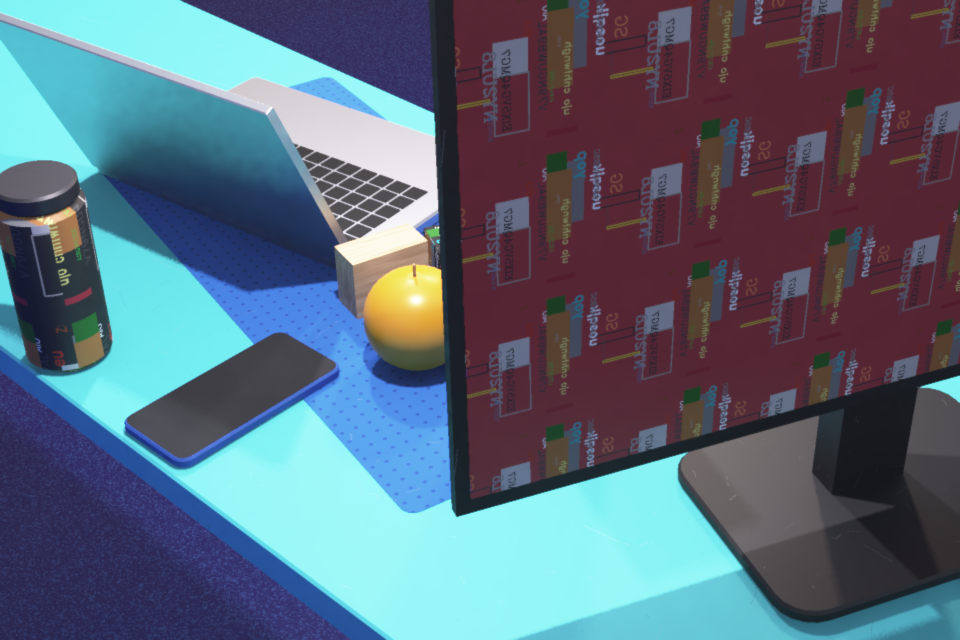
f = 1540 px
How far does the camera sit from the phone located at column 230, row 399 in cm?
111.8 cm
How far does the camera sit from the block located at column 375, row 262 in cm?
119.3 cm
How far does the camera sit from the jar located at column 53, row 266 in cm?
110.6 cm
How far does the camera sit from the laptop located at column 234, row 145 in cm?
118.1 cm
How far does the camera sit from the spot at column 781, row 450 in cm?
105.5 cm
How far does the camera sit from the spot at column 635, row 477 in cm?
105.1 cm
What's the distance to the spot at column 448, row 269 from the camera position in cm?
79.0 cm
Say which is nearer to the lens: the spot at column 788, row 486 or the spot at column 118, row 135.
the spot at column 788, row 486
